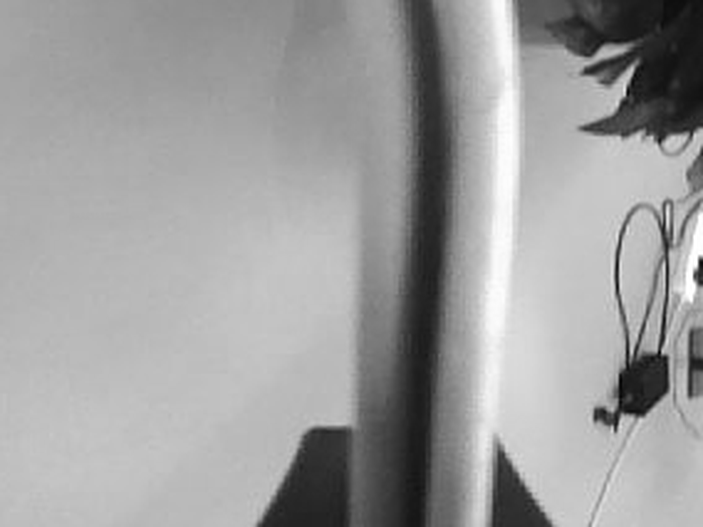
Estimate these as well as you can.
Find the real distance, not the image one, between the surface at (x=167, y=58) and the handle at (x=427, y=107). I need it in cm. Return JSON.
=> {"result_cm": 128.8}
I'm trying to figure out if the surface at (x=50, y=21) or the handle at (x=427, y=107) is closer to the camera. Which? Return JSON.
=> {"result": "handle at (x=427, y=107)"}
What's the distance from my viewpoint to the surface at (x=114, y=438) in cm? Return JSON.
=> {"result_cm": 108.7}
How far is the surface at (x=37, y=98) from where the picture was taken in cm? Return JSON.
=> {"result_cm": 119.6}
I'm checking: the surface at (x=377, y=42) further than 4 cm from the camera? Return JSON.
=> {"result": true}
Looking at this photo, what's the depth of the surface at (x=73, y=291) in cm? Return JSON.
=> {"result_cm": 126.2}
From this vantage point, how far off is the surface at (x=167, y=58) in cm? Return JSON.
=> {"result_cm": 133.6}
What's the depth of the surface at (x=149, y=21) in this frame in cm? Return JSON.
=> {"result_cm": 130.9}
